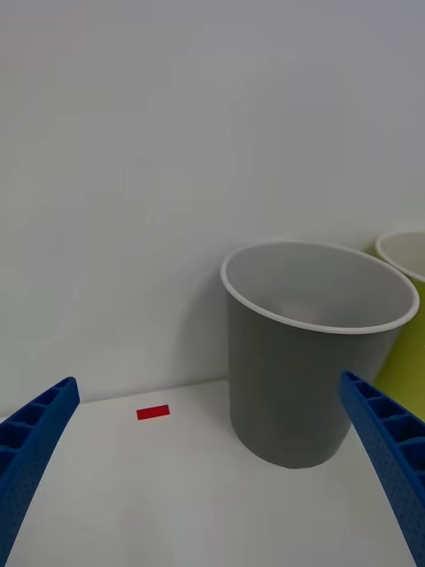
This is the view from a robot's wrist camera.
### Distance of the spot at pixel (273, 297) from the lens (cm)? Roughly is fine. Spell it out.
fifty centimetres

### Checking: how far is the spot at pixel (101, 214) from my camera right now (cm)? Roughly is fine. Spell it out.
thirty-nine centimetres

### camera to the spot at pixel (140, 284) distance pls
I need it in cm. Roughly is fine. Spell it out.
forty-five centimetres

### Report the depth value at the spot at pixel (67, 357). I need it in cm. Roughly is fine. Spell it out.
forty-seven centimetres

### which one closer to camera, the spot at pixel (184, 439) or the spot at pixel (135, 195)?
the spot at pixel (135, 195)

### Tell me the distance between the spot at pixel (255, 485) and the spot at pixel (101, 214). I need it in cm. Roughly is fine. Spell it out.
thirty-six centimetres

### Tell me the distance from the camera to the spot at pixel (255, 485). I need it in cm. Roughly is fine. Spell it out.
forty-one centimetres

